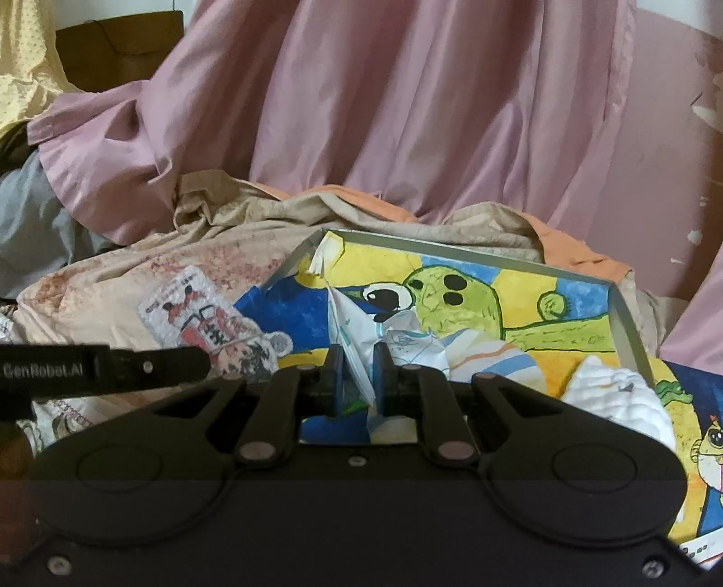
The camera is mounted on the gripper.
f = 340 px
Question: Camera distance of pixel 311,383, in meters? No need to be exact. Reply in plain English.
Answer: Looks like 0.09 meters.

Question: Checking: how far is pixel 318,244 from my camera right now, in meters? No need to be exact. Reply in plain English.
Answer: Looks like 0.40 meters.

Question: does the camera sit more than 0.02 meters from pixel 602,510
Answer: Yep

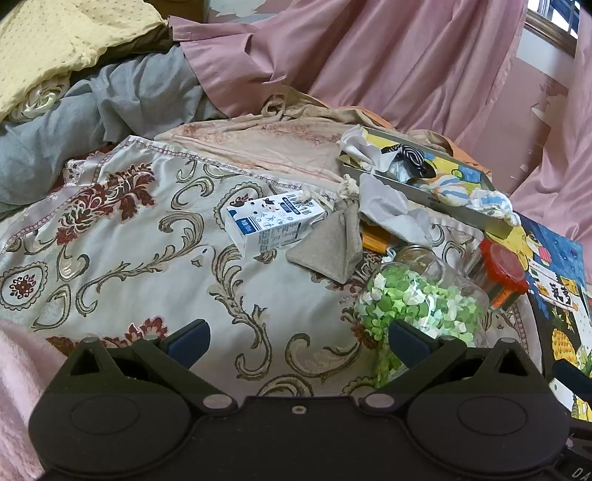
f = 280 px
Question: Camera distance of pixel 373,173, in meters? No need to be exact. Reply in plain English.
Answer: Looks like 0.45 meters.

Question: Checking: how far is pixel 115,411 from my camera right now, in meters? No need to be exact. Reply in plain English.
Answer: Looks like 0.05 meters.

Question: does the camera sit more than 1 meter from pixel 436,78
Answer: Nope

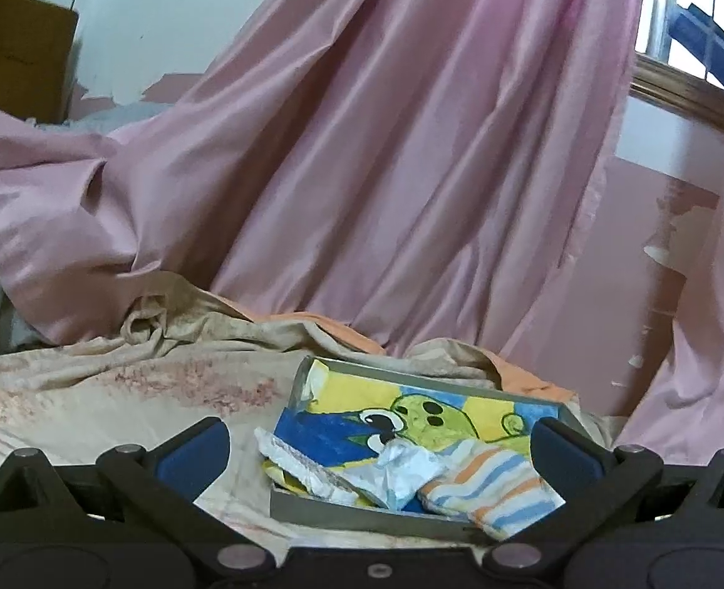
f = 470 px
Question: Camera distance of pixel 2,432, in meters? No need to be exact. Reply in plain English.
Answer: Looks like 0.29 meters.

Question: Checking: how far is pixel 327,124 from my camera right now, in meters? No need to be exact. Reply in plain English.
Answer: Looks like 0.57 meters.

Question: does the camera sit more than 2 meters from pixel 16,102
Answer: Nope

